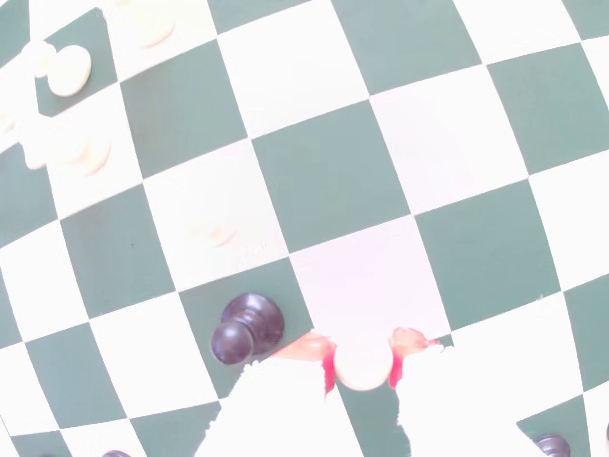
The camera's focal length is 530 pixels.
Now find how far point column 418, row 34 is from point column 543, row 372. I need it in inches. Answer in JSON.
Answer: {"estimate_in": 4.4}
I'd like the distance from the camera to point column 424, row 166. I need it in inches. Answer in JSON.
Answer: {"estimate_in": 5.8}
distance camera point column 540, row 186
I need it in inches. Answer in JSON.
Answer: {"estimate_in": 5.6}
